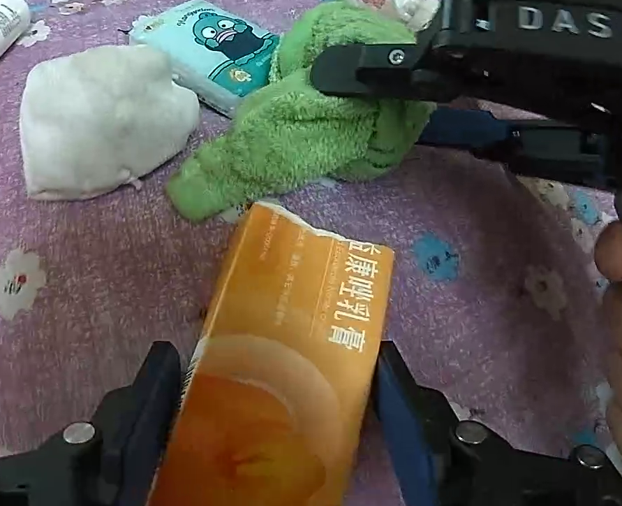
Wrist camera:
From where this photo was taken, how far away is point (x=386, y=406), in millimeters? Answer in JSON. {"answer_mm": 104}
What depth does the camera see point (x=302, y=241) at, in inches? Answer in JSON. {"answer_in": 4.9}
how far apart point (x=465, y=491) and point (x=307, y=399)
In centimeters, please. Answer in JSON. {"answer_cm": 4.7}
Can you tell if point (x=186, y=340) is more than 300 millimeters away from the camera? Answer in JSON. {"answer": false}
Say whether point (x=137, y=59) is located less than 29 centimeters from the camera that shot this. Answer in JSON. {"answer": true}
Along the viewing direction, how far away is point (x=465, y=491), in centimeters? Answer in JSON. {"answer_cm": 6.8}
